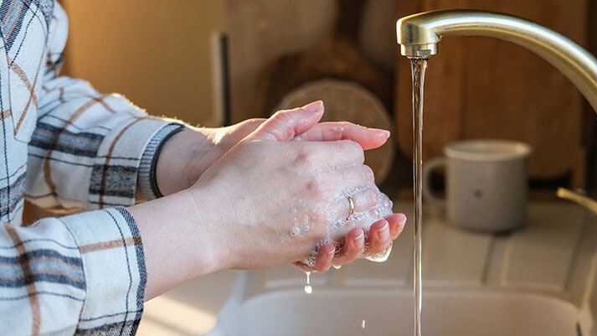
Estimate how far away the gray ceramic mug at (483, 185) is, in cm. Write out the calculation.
Opposite edges: (422, 185), (528, 185)
Actual span ≈ 13.9 cm
Span in pixels = 528 − 422 = 106 px
Focal length ≈ 860 px
Distance = focal length × actual span ÷ span in pixels = 860 × 13.9 ÷ 106 = 112.8 cm
